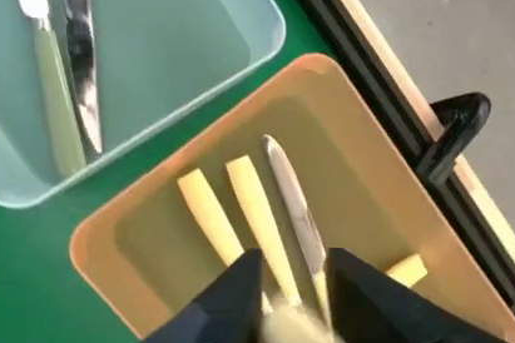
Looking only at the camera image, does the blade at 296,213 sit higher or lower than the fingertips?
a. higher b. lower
a

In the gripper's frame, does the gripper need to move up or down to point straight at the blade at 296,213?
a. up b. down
b

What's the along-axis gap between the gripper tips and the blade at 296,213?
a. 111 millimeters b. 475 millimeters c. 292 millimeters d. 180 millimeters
d

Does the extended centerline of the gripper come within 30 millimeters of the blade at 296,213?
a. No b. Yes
a

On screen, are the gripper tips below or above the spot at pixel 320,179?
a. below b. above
a

